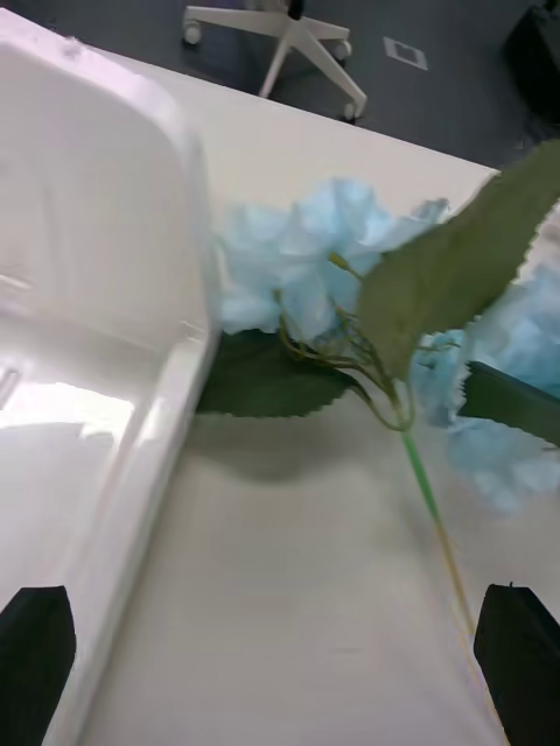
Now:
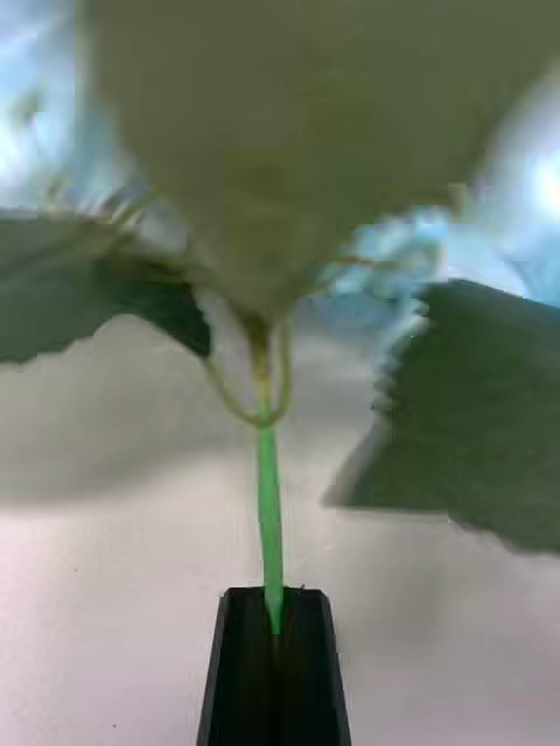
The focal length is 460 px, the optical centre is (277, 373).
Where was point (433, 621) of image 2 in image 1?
[444, 550]
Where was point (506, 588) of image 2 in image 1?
[482, 539]
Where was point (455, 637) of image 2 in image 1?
[455, 559]
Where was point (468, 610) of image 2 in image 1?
[462, 547]
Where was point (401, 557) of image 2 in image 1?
[429, 515]
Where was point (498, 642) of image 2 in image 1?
[477, 566]
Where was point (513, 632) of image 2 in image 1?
[485, 562]
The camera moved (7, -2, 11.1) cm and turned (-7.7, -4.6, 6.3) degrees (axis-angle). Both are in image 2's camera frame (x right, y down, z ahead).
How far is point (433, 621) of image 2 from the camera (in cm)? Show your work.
Same point in image 1: (444, 550)
Lens distortion: small
With the camera's turn undone = (444, 550) rotated by (7.7, 4.6, -6.3) degrees = (495, 466)
Parallax in y = 466 - 621 = -155 px
Pixels from centre = 466 - 373 = 93 px
Depth = (focal length × move down - pixels from centre × move ahead) / parallax = (460 × (-2) - 93 × 11.1) / (-155) = (-920 - 1032.3) / (-155) = -1952.3 / (-155) = 12.6 cm
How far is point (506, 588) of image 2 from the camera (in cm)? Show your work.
Same point in image 1: (482, 539)
Lens distortion: small
With the camera's turn undone = (482, 539) rotated by (7.7, 4.6, -6.3) degrees = (534, 452)
Parallax in y = 452 - 588 = -136 px
Pixels from centre = 452 - 373 = 79 px
Depth = (focal length × move down - pixels from centre × move ahead) / parallax = (460 × (-2) - 79 × 11.1) / (-136) = (-920 - 876.9) / (-136) = -1796.9 / (-136) = 13.2 cm
